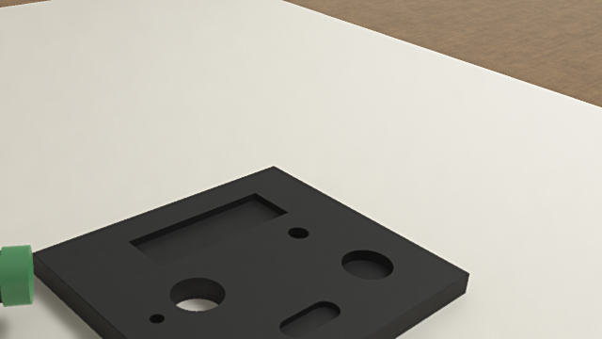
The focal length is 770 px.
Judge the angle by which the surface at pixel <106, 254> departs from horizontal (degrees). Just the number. 0
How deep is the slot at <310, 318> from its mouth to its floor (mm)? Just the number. 4
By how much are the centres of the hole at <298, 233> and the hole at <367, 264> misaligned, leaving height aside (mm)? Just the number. 50
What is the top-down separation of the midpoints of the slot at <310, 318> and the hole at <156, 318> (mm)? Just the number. 79
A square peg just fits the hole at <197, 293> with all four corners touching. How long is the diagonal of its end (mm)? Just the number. 30
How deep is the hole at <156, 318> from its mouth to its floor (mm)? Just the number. 5
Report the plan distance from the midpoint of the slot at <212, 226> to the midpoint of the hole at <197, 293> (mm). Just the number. 69
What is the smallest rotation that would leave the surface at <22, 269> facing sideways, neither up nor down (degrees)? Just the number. 45
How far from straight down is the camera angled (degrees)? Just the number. 63
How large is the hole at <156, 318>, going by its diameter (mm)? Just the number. 8
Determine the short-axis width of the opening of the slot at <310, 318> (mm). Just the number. 16
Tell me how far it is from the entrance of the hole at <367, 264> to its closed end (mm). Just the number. 8
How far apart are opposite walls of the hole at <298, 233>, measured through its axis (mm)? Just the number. 13
